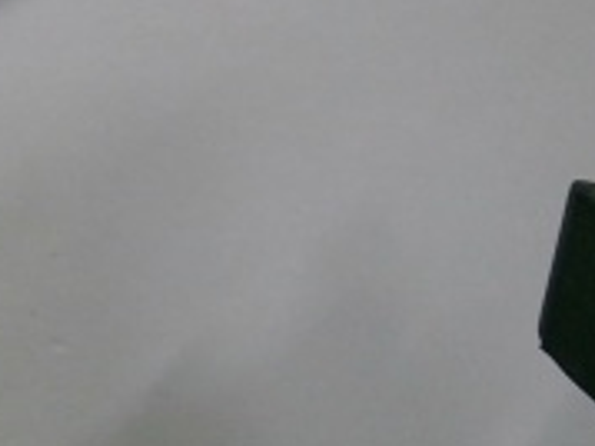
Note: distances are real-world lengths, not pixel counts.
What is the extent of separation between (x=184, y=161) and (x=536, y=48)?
0.10 meters

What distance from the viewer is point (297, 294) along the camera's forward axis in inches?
6.33

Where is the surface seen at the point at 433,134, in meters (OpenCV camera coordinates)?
(0.033, -0.022, 0.190)

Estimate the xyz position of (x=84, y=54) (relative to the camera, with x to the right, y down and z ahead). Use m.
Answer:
(-0.059, -0.047, 0.194)

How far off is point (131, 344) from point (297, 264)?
0.04 meters

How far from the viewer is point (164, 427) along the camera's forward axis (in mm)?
141

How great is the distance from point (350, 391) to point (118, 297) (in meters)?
0.05

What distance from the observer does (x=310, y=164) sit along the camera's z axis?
0.594 feet

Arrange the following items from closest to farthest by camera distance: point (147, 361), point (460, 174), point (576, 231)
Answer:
point (576, 231)
point (147, 361)
point (460, 174)

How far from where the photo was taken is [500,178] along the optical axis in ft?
0.61

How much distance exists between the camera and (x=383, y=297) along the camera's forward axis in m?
0.16

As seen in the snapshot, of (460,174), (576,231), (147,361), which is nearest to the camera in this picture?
(576,231)

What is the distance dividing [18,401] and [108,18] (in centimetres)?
11.4

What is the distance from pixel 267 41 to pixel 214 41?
0.01 meters

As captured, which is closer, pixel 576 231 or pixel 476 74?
pixel 576 231

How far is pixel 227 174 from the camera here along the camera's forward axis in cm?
17.7

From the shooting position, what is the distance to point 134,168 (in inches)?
6.88

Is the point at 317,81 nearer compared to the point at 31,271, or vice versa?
the point at 31,271

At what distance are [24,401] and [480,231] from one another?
10.8cm

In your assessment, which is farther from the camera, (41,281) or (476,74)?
(476,74)

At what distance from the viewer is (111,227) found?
0.17 m

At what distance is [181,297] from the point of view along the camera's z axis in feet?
0.52

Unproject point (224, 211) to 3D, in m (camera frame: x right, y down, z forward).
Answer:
(-0.018, -0.003, 0.171)
